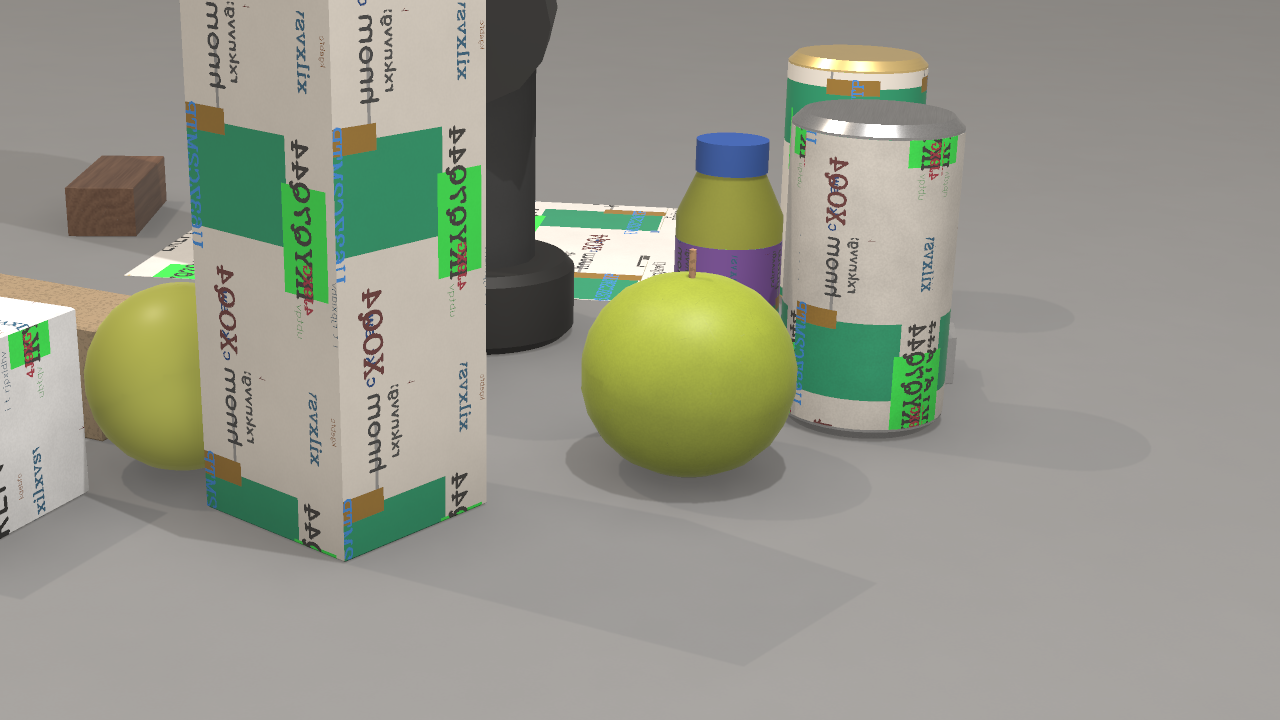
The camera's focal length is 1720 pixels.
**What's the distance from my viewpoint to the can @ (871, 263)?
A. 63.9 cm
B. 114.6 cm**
A.

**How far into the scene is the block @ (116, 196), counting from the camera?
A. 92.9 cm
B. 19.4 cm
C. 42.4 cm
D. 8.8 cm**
A.

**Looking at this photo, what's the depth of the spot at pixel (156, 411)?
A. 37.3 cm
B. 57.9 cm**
B.

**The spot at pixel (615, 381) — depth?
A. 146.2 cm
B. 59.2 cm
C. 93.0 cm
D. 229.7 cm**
B.

